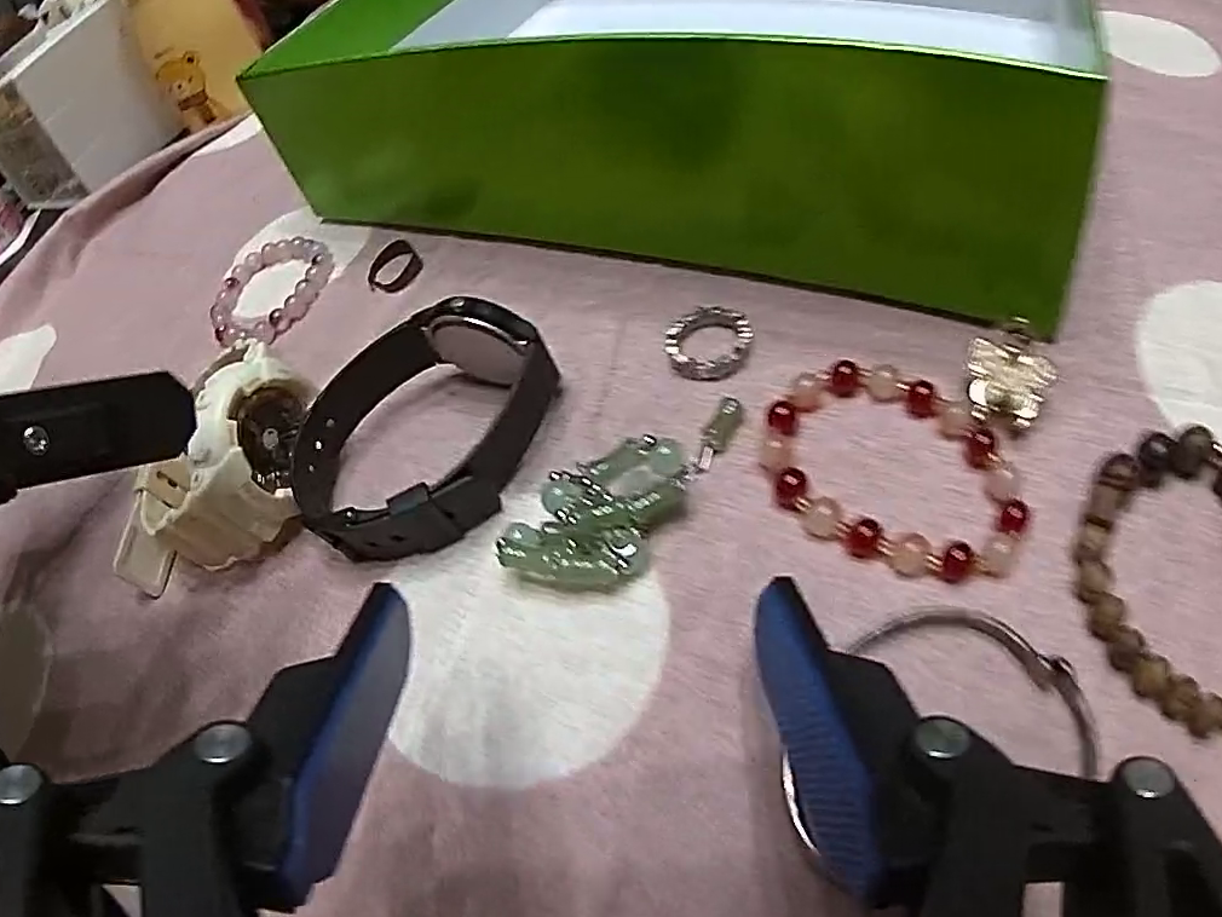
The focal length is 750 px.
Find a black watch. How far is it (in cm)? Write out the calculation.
Pixel: (483, 338)
Endpoints: (355, 559), (483, 299)
Span in pixels = sqrt((483 - 355)^2 + (559 - 299)^2) = 290 px
Real span ≈ 7.1 cm
Distance from the camera = focal length * real span / span in pixels = 750 * 7.1 / 290 = 18.4 cm
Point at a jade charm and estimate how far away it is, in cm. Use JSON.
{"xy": [604, 507], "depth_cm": 15.6}
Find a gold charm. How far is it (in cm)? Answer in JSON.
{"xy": [1007, 376], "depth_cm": 14.6}
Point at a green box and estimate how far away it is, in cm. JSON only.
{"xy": [839, 75], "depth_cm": 13.7}
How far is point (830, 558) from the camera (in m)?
0.146
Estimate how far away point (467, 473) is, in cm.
16.5
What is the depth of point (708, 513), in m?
0.161
